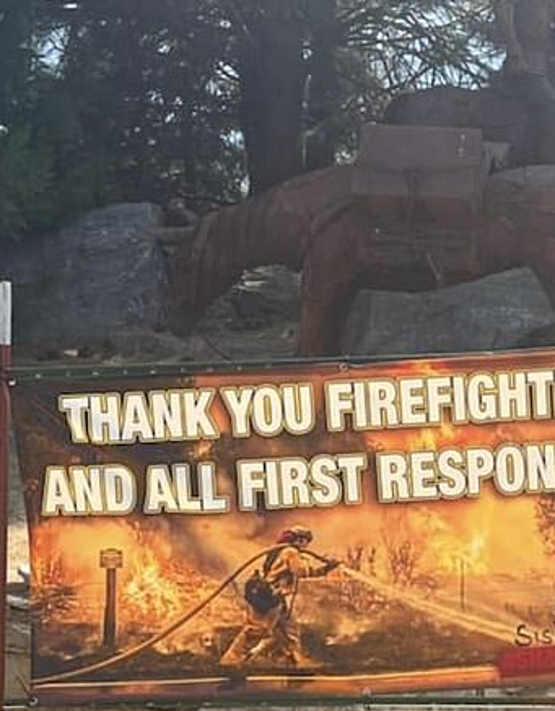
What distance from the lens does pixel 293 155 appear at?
15725 mm

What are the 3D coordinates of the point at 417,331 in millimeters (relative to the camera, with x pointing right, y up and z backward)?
(1213, 211, -11808)

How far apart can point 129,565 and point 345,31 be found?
12339 mm

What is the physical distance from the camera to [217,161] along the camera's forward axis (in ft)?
54.4

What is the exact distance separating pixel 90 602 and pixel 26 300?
28.6 ft

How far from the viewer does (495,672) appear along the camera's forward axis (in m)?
4.47

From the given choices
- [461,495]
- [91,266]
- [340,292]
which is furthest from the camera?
[91,266]

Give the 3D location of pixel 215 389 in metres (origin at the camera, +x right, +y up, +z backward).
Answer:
(-0.21, -0.12, -4.62)

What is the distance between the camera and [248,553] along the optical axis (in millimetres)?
4605

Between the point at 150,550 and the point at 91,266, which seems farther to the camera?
the point at 91,266

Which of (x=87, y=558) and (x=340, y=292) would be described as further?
(x=340, y=292)

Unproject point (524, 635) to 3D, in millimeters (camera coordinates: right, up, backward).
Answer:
(820, -930, -4475)

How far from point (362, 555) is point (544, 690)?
3.68 ft

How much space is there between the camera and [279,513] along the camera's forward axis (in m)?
4.60

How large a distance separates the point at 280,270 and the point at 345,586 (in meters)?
12.8

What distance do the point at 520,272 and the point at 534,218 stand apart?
1.89m

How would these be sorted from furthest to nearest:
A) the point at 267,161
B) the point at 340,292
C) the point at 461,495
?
the point at 267,161 → the point at 340,292 → the point at 461,495

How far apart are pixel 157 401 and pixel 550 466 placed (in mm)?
1337

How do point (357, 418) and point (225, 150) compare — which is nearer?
point (357, 418)

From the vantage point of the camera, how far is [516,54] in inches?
453

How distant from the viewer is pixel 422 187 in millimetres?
10250

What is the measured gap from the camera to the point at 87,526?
183 inches

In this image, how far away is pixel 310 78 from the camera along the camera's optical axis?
53.2 ft
